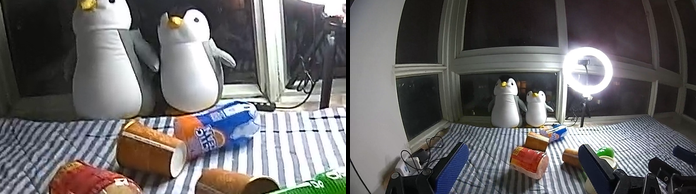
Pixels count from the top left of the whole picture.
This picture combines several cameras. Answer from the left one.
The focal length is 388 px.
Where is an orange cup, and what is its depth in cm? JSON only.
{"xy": [150, 151], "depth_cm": 54.2}
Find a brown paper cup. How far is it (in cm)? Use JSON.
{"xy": [232, 188], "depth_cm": 40.4}
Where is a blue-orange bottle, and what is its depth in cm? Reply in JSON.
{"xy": [220, 129], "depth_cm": 60.1}
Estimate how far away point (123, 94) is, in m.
0.77
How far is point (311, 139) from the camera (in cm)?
62.5
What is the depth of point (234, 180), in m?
0.41
